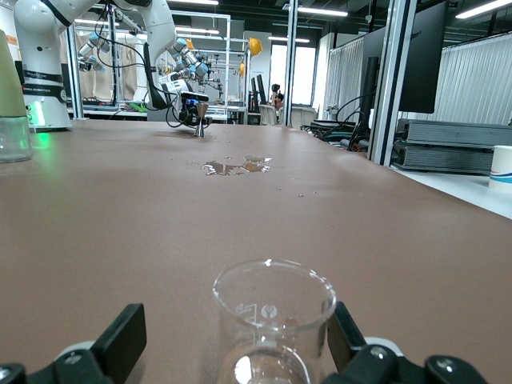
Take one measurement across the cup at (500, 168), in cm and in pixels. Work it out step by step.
Physical span ~ 8.7 cm
Endpoints: (500, 146), (500, 190)
Apparent span = 190 - 146 = 44 px
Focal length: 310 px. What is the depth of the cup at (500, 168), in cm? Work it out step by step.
Distance from the camera = focal length * physical span / apparent span = 310 * 8.7 / 44 = 61.3 cm
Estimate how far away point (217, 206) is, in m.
0.41
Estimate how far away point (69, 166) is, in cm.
57.5
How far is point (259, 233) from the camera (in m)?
0.33
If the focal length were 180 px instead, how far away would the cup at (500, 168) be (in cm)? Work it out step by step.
Distance from the camera = focal length * physical span / apparent span = 180 * 8.7 / 44 = 35.6 cm
